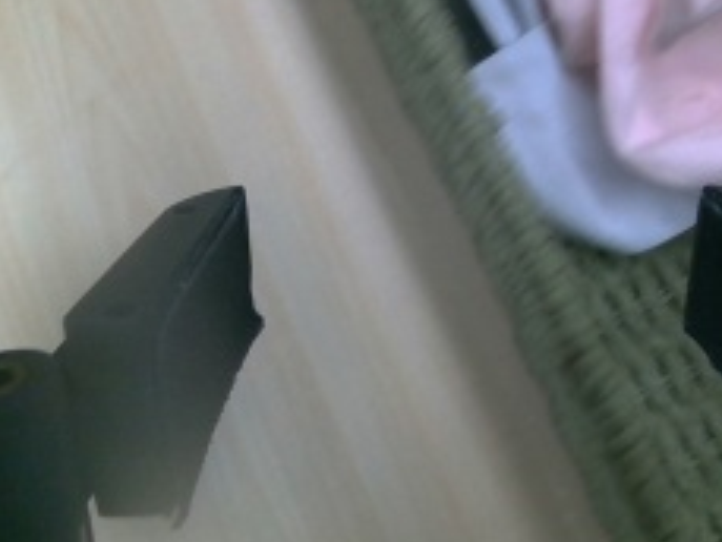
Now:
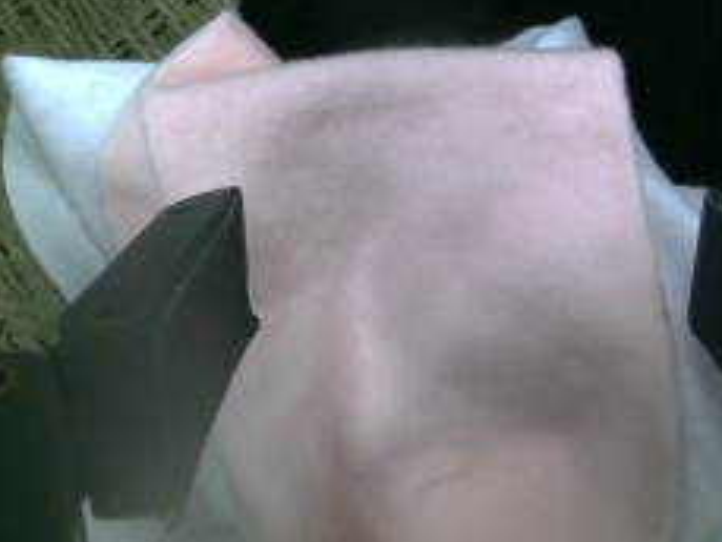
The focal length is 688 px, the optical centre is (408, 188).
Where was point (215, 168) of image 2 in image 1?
out of view
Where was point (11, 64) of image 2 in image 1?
out of view
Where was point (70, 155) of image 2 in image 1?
out of view
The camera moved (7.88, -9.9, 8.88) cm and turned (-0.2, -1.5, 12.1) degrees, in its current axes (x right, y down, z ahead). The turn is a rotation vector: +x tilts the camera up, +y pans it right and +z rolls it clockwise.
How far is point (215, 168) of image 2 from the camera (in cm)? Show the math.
Same point in image 1: out of view, so can't triangulate
Depth ≈ 11.5 cm
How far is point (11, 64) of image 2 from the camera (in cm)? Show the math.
Same point in image 1: out of view, so can't triangulate
Depth ≈ 13.2 cm
